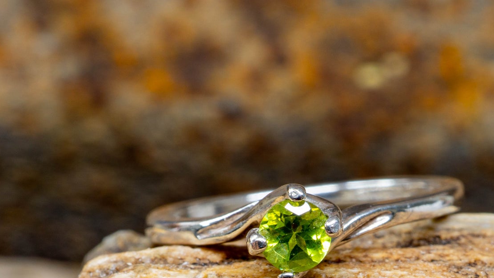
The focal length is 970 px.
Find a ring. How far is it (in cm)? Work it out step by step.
Location: (302, 218)
Edge pixels: (149, 235), (462, 195)
Size in the image = √((462 − 149)² + (235 − 195)²) = 316 px
Actual size ≈ 2.1 cm
Distance = focal length × actual size / size in the image = 970 × 2.1 / 316 = 6.4 cm
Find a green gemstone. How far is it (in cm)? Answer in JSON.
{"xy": [295, 235], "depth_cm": 6.0}
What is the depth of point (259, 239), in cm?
5.9
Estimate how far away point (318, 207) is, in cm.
6.1
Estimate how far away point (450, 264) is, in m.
0.064
